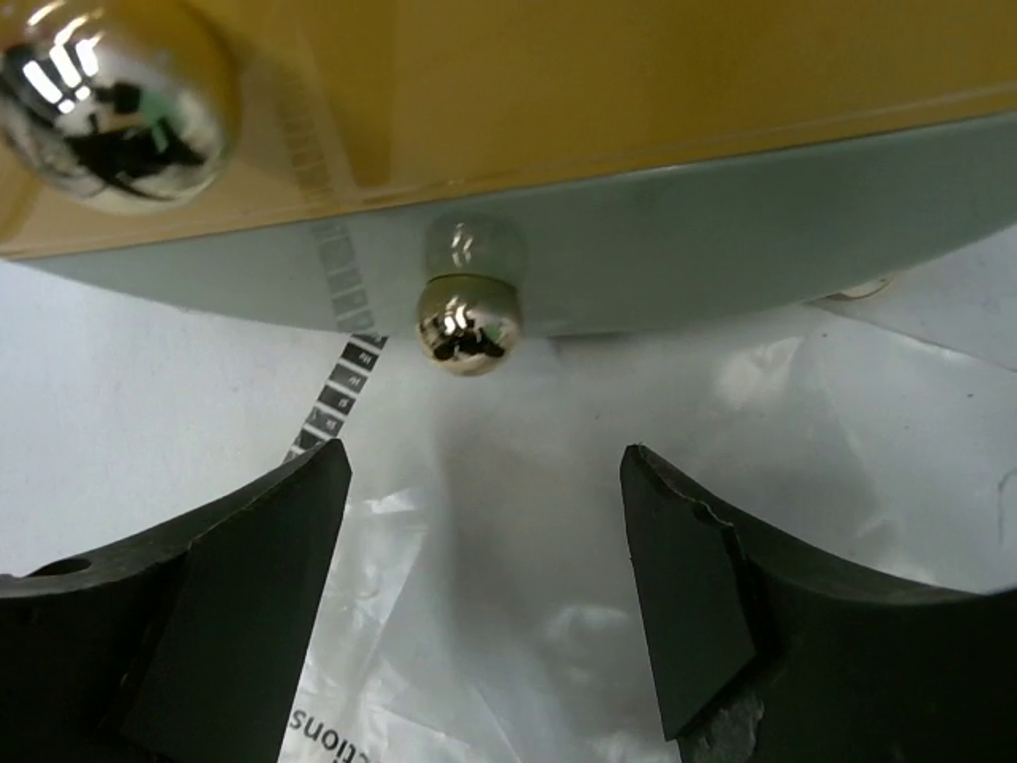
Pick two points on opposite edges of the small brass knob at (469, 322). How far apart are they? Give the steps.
True span ≈ 1.9 cm
Edge pixels: (469, 275), (469, 375)
Span in the image = 375 - 275 = 100 px
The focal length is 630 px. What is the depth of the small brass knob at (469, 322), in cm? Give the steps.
Depth = focal length * true span / span in the image = 630 * 1.9 / 100 = 12.0 cm
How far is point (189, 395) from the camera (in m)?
0.244
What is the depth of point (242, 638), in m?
0.094
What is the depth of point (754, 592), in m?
0.074
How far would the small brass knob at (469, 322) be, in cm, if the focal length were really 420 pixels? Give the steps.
Depth = focal length * true span / span in the image = 420 * 1.9 / 100 = 8.0 cm
